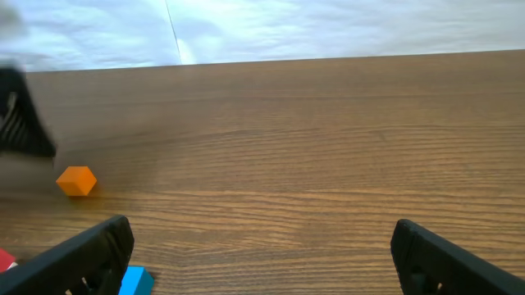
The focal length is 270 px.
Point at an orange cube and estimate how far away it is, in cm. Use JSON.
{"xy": [77, 180], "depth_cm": 32.1}
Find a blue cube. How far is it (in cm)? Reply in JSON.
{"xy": [134, 281], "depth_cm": 21.7}
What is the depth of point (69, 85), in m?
0.59
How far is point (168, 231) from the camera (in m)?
0.28
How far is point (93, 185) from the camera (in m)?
0.35
